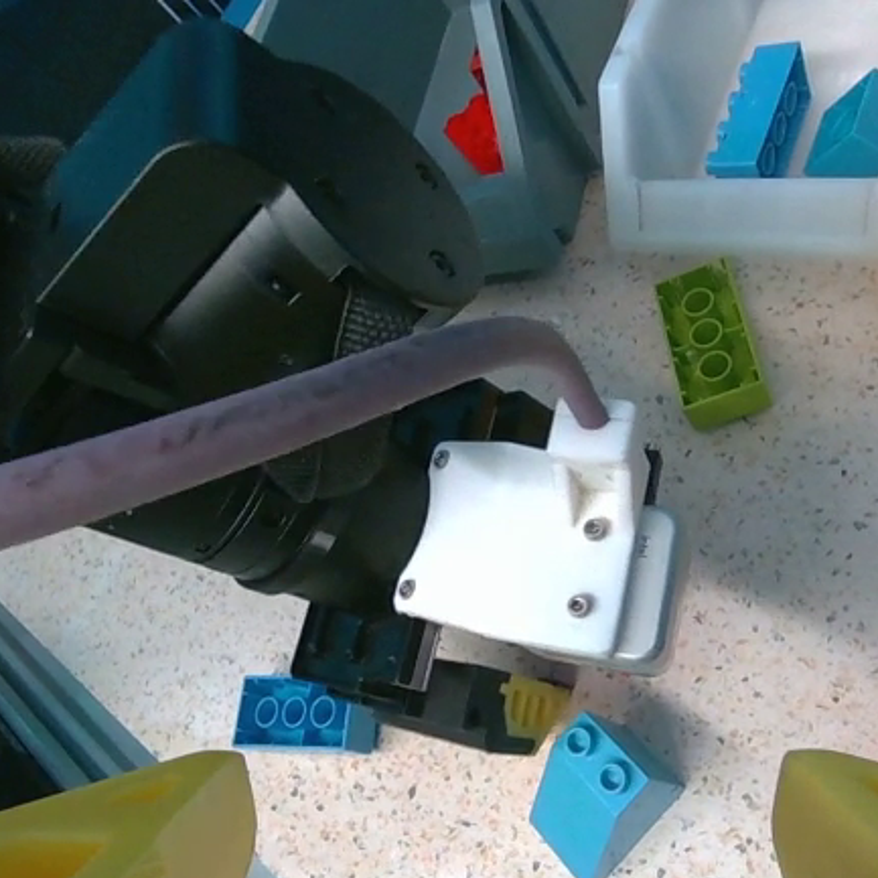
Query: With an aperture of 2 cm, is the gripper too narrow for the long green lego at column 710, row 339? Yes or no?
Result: Yes
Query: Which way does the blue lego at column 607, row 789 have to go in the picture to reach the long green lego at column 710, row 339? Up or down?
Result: Up
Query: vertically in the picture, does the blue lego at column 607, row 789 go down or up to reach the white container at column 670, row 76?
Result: Up
